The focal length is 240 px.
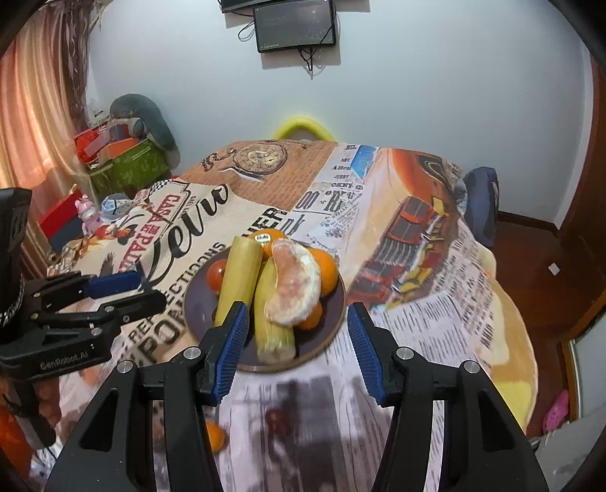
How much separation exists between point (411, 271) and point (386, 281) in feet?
0.130

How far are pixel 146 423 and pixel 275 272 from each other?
0.206 m

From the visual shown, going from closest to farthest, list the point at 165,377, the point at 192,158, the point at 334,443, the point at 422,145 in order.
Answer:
the point at 165,377 → the point at 334,443 → the point at 422,145 → the point at 192,158

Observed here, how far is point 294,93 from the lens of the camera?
3.548 feet

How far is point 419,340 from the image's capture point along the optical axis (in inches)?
8.80

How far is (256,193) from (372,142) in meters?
0.984

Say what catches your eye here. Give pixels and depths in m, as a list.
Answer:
- dark red fruit (277, 418): 0.168 m
- peeled citrus segment (296, 288): 0.217 m
- dark purple plate (198, 307): 0.259 m

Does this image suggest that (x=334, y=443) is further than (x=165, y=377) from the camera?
Yes

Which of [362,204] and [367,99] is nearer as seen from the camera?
[362,204]

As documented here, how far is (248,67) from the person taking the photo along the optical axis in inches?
39.51

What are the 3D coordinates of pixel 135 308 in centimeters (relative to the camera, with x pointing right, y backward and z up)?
(-11.2, -12.5, -4.1)

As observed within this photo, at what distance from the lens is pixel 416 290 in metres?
0.272

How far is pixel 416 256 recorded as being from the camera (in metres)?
0.314

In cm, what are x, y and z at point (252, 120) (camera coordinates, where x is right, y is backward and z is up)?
(-29.0, -122.0, 73.7)

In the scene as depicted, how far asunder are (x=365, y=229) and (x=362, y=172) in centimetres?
17.8

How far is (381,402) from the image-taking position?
62 millimetres

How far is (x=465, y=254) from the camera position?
0.317 meters

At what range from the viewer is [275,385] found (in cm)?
20.2
